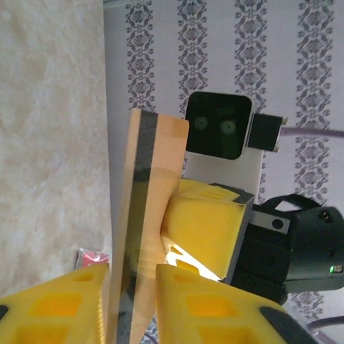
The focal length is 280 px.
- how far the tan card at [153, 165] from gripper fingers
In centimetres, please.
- It measures 3.9 cm.
